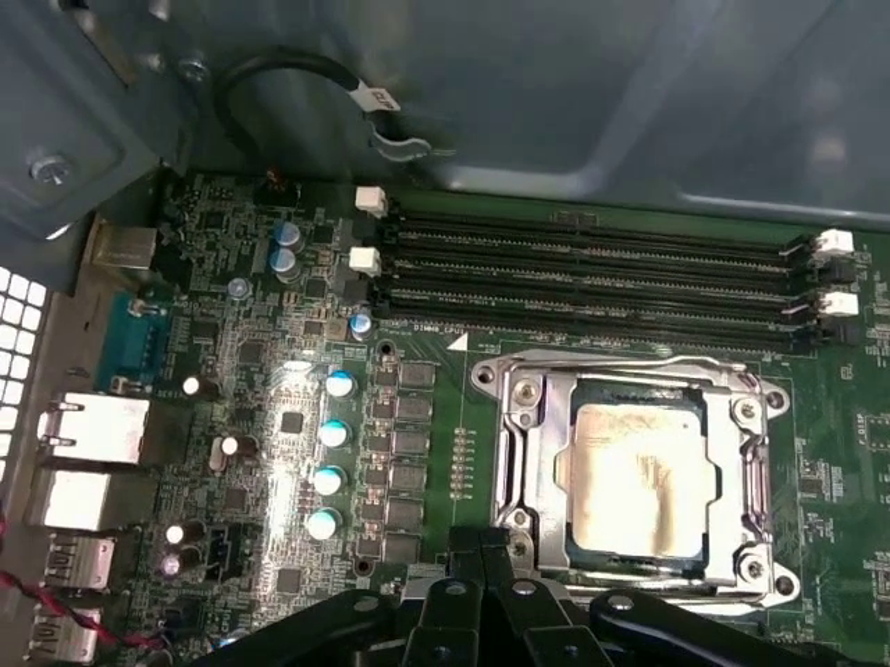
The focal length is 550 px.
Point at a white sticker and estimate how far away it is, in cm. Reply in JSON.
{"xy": [369, 97], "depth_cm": 14.8}
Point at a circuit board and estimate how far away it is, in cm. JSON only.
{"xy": [270, 343], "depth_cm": 17.6}
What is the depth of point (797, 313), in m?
0.18
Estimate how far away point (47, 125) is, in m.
0.11
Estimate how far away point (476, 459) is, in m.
0.17
